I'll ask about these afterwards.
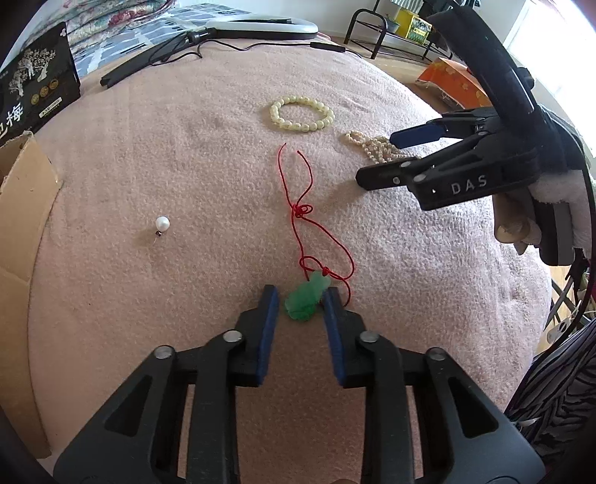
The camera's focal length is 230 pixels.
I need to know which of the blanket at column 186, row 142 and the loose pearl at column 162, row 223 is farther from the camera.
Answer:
The blanket
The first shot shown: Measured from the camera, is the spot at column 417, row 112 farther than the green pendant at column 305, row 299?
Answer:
Yes
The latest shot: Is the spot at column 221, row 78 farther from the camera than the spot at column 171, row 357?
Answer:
Yes
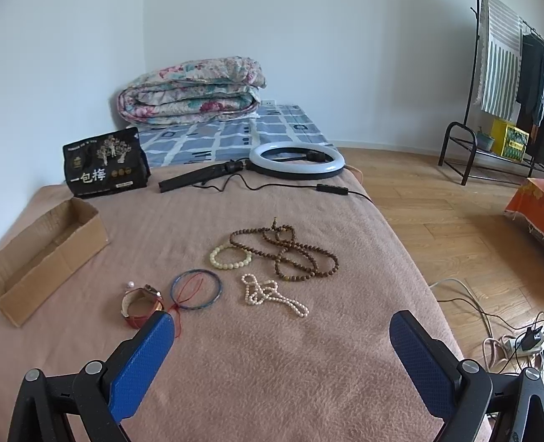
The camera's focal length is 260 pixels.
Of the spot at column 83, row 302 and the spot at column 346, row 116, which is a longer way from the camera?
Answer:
The spot at column 346, row 116
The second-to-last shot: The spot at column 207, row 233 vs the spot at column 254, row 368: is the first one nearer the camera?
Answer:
No
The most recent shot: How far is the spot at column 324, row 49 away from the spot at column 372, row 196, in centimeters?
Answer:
102.6 cm
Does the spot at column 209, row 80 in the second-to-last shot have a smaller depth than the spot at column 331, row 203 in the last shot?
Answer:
Yes
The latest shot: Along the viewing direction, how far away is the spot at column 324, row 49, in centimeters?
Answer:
138.6 cm
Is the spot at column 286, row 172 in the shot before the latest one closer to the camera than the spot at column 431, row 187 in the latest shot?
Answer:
Yes
